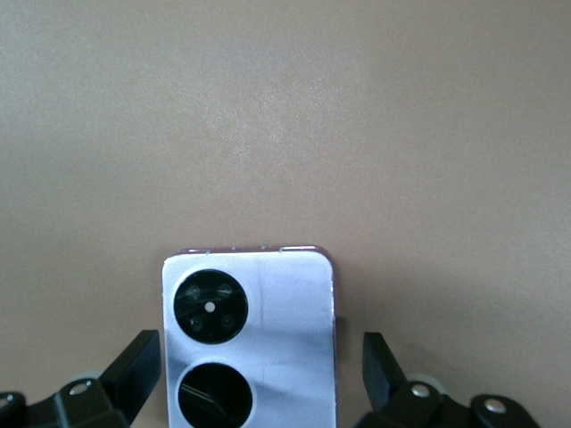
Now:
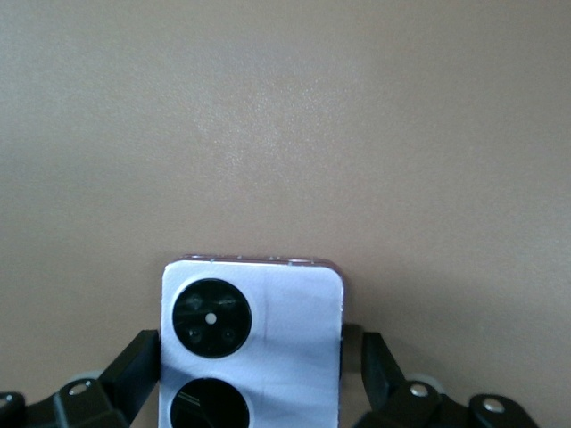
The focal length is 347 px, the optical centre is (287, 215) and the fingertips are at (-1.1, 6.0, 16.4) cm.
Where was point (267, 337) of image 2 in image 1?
[264, 320]
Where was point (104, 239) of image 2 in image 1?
[117, 230]
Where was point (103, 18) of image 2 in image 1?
[115, 17]
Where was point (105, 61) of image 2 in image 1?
[118, 59]
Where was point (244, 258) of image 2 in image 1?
[237, 248]
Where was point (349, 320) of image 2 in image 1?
[349, 308]
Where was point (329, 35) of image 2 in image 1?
[333, 34]
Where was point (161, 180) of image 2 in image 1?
[171, 174]
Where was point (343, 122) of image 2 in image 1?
[346, 119]
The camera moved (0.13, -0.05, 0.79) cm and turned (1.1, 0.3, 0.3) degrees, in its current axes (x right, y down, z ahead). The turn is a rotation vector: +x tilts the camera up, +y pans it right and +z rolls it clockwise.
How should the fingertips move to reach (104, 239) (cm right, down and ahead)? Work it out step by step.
Match in image 1: (117, 230)
Lens distortion: small
Corrected for the turn = (117, 230) rotated by (-1.1, -0.3, -0.3) degrees = (115, 238)
Parallax in x = 115 - 104 = 11 px
Pixels from centre = 115 - 287 = -172 px
Depth = (focal length * move right - pixels from centre * move ahead) / parallax = (347 * 0.13 - (-172) * 0.79) / 11 = (45.11 - (-135.88)) / 11 = 180.99 / 11 = 16.5 cm
Right of the camera = (x - centre x) * depth / focal length = (104 - 287) * 16.5 / 347 = -8.7 cm
Down from the camera = (y - centre y) * depth / focal length = (239 - 215) * 16.5 / 347 = 1.1 cm
Offset = (right, down, depth) - fingertips = (-8.7, 1.1, 16.5) - (-1.1, 6.0, 16.4) = (-7.6, -4.9, 0.1) cm
Would closing now pinch that exact spot? no
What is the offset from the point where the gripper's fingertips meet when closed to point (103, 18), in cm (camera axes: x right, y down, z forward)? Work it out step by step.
Match in image 1: (115, 17)
Lens distortion: small
Corrected for the turn = (115, 17) rotated by (-1.1, -0.3, -0.3) degrees = (114, 26)
Parallax in x = 114 - 103 = 11 px
Pixels from centre = 114 - 287 = -173 px
Depth = (focal length * move right - pixels from centre * move ahead) / parallax = (347 * 0.13 - (-173) * 0.79) / 11 = (45.11 - (-136.67)) / 11 = 181.78 / 11 = 16.5 cm
Right of the camera ≈ -8.9 cm
Down from the camera ≈ -9.5 cm
Offset = (right, down, depth) - fingertips = (-8.9, -9.5, 16.5) - (-1.1, 6.0, 16.4) = (-7.8, -15.5, 0.1) cm
Would closing now pinch that exact spot? no
